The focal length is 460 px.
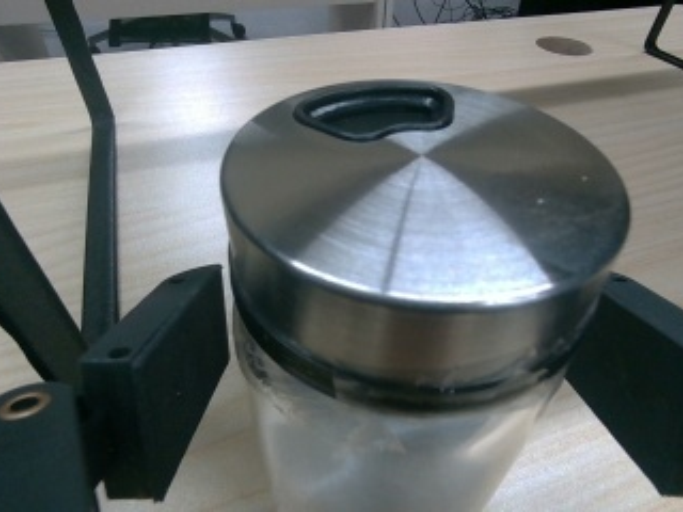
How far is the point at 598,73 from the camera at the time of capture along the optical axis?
1.144 ft

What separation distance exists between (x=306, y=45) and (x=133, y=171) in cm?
20.4

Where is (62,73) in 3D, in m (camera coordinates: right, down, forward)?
(-0.195, -0.128, 0.328)

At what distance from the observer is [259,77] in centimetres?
32.9

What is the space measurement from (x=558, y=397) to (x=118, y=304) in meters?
0.162

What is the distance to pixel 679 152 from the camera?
26.6cm

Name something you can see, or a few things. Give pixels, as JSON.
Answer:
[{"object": "round brushed-steel lid", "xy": [425, 214]}, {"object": "clear glass jar", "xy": [404, 427]}]

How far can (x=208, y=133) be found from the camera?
0.271m

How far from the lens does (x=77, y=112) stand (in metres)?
0.287

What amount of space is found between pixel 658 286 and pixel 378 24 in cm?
164.0

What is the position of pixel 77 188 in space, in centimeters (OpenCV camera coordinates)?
(-13.0, -3.3, 23.1)

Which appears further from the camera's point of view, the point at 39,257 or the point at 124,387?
the point at 39,257

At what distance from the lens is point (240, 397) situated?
0.474ft

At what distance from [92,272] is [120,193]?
5.9 cm

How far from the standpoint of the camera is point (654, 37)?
380 mm

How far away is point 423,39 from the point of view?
1.297 feet

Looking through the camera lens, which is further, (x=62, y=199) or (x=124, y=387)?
(x=62, y=199)

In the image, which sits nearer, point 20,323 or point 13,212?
point 20,323
